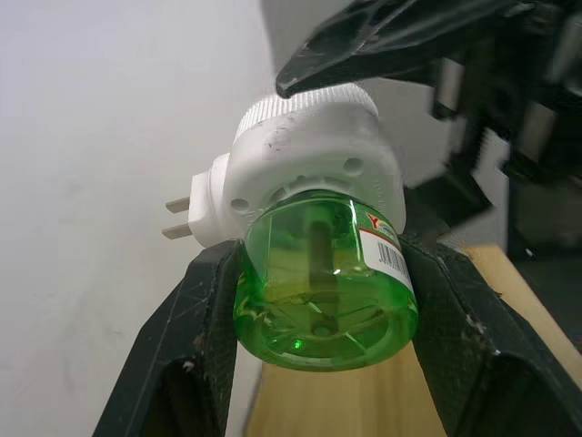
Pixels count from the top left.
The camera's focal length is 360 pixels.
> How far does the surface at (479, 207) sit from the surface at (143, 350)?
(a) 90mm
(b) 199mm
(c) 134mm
c
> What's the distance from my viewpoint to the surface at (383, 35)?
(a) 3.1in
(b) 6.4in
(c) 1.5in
a
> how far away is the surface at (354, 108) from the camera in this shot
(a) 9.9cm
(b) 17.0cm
a
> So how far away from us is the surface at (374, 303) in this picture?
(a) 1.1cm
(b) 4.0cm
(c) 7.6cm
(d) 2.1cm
c
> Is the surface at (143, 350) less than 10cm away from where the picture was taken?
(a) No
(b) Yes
b
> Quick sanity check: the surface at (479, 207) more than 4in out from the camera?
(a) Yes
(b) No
a
